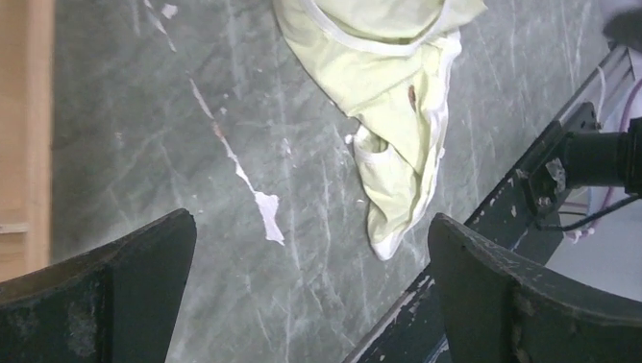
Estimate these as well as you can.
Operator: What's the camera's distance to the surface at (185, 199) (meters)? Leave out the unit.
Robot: 0.230
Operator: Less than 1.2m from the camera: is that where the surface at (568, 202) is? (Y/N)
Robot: Y
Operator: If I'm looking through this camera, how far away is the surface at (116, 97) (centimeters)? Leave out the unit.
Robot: 20.8
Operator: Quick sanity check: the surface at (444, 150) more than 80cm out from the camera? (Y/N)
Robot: N
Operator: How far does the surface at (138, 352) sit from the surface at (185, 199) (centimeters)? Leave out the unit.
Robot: 13.2
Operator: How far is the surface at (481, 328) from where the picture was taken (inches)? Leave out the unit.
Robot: 3.8
